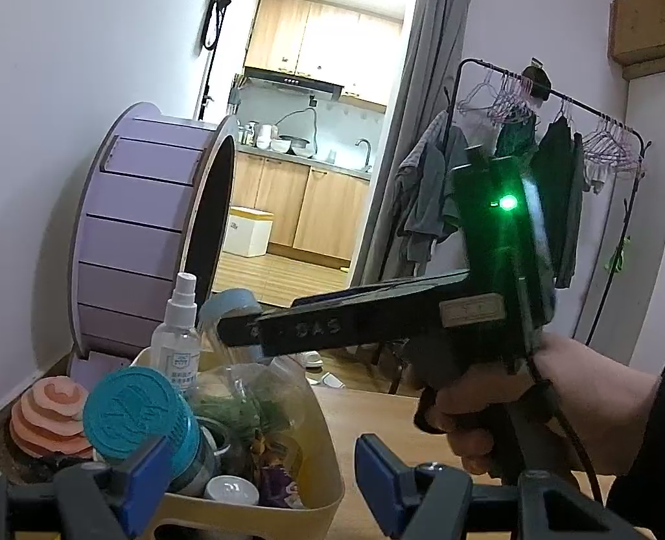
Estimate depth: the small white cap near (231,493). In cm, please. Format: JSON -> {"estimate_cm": 22.6}
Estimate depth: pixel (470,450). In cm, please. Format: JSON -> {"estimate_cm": 22.6}
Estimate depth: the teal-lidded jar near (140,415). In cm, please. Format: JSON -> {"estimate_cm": 17.9}
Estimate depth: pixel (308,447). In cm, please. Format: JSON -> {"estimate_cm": 31.6}
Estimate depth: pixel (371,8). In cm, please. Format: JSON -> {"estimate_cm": 354.5}
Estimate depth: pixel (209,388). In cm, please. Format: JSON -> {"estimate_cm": 31.9}
